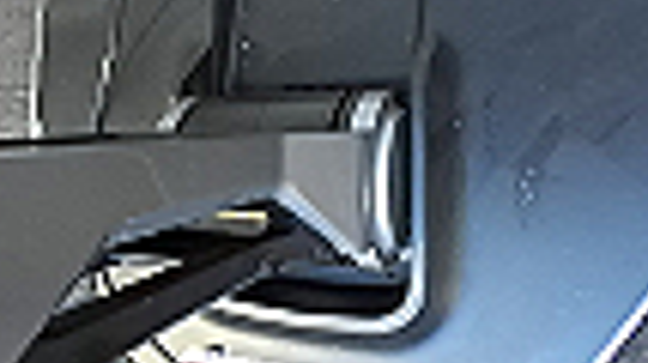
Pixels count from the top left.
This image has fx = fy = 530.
the point at [590, 184] distance from lens: 37.1 cm
more distant of the point at [208, 293] / the point at [529, 293]: The point at [529, 293]
3D dist the point at [548, 124] to the point at [439, 99]: 7.7 cm
closer one (the point at [439, 99], the point at [63, 263]): The point at [63, 263]
range to the point at [548, 124]: 37.9 cm
